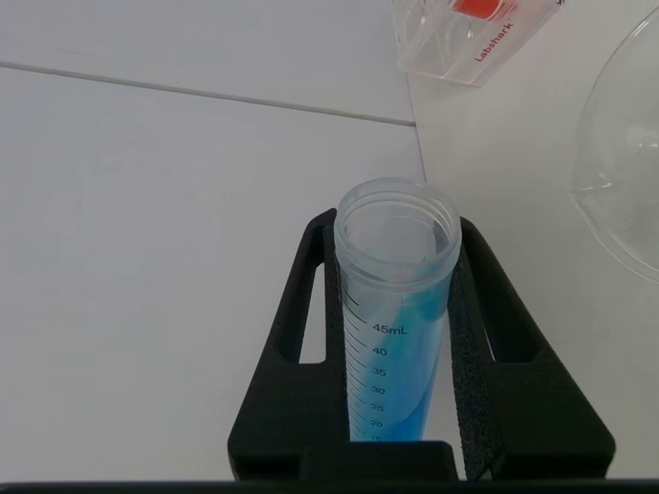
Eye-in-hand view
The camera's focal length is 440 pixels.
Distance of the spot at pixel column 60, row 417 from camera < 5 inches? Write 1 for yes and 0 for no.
0
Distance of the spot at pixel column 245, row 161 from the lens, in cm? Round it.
About 37 centimetres.
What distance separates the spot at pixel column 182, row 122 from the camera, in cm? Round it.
Looks like 37 centimetres.
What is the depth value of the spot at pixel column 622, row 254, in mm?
It's about 242 millimetres away.
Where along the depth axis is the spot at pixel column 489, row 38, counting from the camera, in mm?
Approximately 302 millimetres.
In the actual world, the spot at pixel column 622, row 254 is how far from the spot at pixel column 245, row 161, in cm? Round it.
It comes to 28 centimetres.
